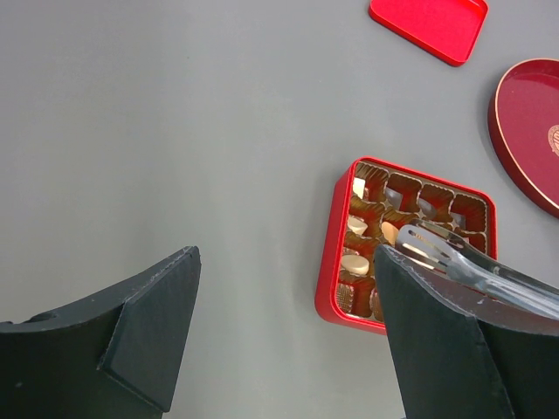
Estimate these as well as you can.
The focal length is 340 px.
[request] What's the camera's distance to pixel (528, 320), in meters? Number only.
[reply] 0.067
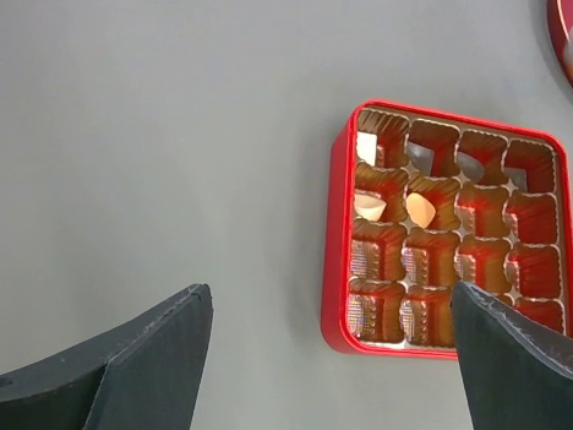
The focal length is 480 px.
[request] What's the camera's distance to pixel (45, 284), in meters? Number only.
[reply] 0.333
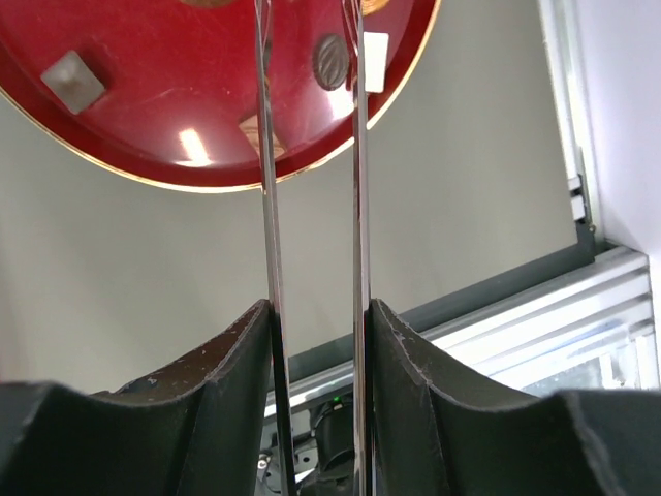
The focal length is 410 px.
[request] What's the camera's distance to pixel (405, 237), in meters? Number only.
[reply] 0.337
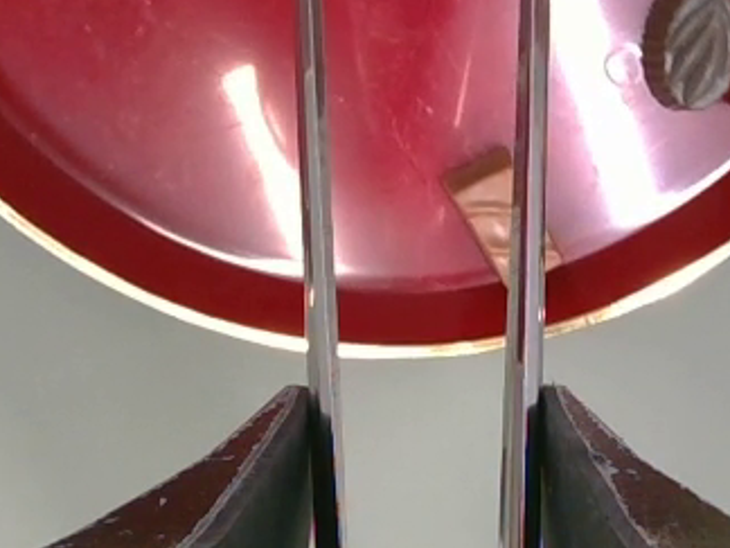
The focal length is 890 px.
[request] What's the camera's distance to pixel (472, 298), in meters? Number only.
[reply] 0.255
